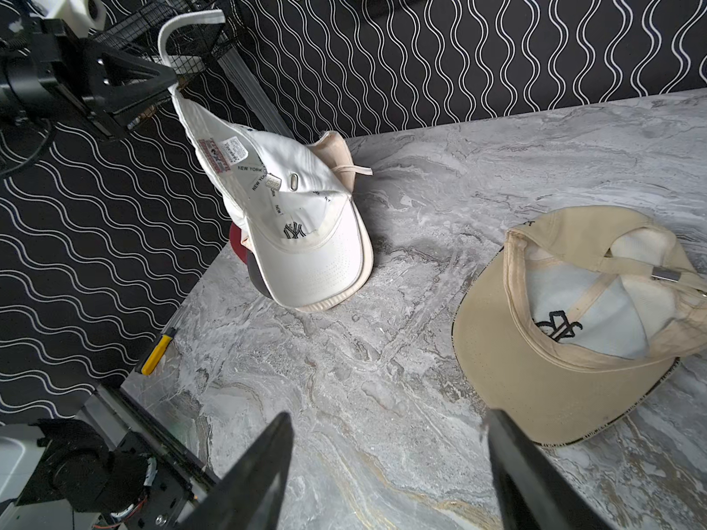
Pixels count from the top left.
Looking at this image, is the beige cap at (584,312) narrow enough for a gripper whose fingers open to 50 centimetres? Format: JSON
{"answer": true}
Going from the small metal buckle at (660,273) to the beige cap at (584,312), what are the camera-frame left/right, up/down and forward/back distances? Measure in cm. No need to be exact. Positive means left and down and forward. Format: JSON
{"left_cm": 5, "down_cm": 4, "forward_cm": 4}
